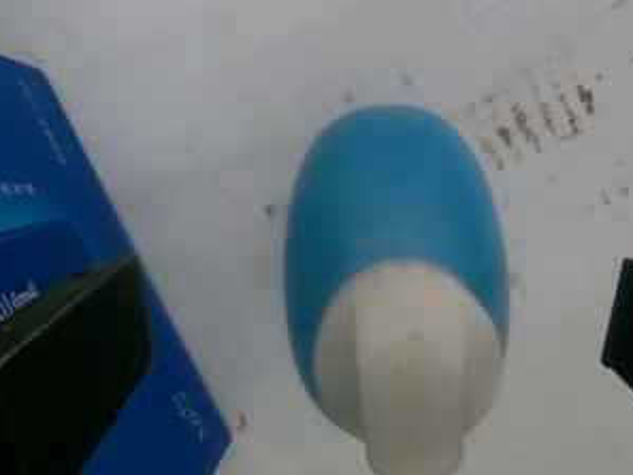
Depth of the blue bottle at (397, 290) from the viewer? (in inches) Its depth is about 3.1in.
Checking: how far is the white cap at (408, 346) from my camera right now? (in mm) Approximately 73mm.
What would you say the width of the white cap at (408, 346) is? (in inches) 1.2in, roughly.
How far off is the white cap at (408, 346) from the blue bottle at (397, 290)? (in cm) The distance is about 1.0cm.
